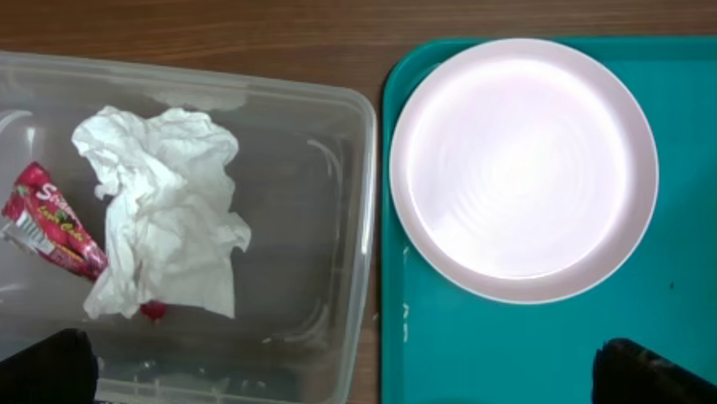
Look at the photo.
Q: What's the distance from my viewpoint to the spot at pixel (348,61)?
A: 39.6 cm
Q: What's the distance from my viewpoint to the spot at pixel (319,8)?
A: 39.8 cm
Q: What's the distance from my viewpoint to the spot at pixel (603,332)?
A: 38.2 cm
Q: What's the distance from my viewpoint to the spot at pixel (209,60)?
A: 39.8 cm
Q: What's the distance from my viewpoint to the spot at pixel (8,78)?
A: 33.1 cm
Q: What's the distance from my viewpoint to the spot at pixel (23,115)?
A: 38.7 cm
